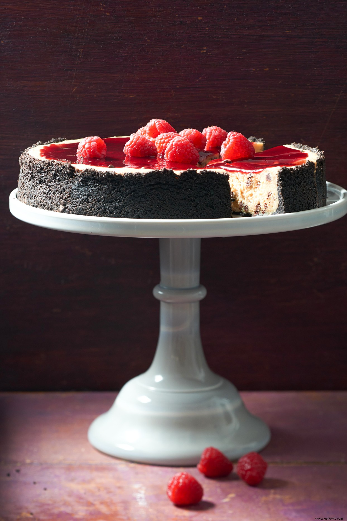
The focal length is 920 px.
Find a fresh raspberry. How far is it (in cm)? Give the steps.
Location: (184, 489)
Edge pixels: (168, 483), (202, 496)
Apparent size = √((202 − 168)² + (496 − 483)²) = 36 px
Physical size ≈ 2.5 cm
Distance = focal length × physical size / apparent size = 920 × 2.5 / 36 = 63.9 cm
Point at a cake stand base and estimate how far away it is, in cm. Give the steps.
Location: (178, 384)
Edge pixels: (175, 463), (183, 238)
Apparent size = √((183 − 175)² + (463 − 238)²) = 225 px
Physical size ≈ 17.3 cm
Distance = focal length × physical size / apparent size = 920 × 17.3 / 225 = 70.7 cm
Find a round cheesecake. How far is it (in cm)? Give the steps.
Location: (169, 182)
Edge pixels: (19, 179), (325, 184)
Apparent size = √((325 − 19)² + (184 − 179)²) = 306 px
Physical size ≈ 20.7 cm
Distance = focal length × physical size / apparent size = 920 × 20.7 / 306 = 62.2 cm
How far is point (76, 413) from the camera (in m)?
0.797
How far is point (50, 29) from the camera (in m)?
0.765
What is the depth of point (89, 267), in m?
0.826
